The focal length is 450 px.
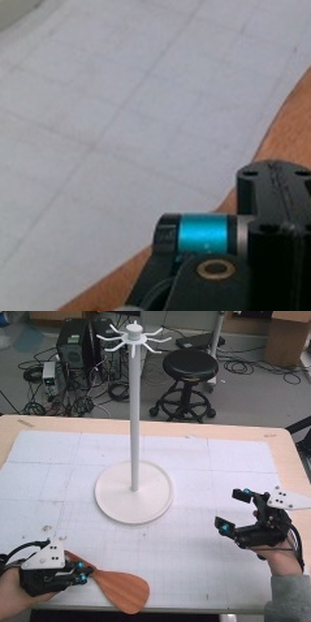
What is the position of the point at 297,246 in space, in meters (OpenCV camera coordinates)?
(0.023, 0.015, 0.069)

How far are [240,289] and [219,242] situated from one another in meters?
0.01

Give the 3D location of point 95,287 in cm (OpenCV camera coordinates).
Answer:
(-1.6, 3.7, 12.7)

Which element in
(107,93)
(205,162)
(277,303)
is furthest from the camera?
(107,93)

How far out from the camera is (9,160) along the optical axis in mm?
161

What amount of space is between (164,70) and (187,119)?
0.088 feet

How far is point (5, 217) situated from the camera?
0.15 meters

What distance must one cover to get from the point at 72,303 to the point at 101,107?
0.08 m

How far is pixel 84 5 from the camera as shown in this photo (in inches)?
8.16

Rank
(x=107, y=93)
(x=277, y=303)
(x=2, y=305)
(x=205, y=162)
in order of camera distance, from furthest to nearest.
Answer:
(x=107, y=93)
(x=205, y=162)
(x=2, y=305)
(x=277, y=303)

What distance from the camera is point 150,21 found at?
0.20m

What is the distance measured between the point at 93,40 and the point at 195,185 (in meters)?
0.08

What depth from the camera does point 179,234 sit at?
77 mm

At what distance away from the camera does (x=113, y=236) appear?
14.1cm

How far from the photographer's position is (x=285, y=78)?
0.17 metres

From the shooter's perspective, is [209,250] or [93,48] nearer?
[209,250]

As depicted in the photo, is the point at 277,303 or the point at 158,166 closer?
the point at 277,303

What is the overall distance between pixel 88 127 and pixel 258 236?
10.7 centimetres

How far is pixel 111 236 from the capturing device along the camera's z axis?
0.14 m

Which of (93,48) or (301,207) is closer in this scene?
(301,207)

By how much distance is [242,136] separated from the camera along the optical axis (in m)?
0.16

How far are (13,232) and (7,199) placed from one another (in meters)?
0.01

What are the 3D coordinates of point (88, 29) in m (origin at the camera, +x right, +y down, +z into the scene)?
(-0.027, -0.053, 0.198)
